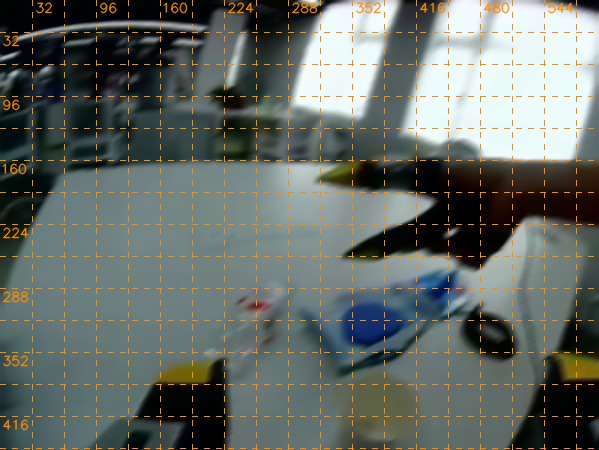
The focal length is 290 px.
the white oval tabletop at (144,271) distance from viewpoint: 45.4 cm
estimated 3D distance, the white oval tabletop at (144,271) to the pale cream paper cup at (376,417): 42.5 cm
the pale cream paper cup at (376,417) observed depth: 19.9 cm
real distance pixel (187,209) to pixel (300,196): 36.0 cm
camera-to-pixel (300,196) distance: 90.9 cm
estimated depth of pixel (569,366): 6.1 cm
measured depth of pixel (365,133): 329.6 cm
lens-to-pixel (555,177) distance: 17.4 cm
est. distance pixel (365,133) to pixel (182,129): 249.5 cm
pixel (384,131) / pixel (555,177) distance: 314.1 cm
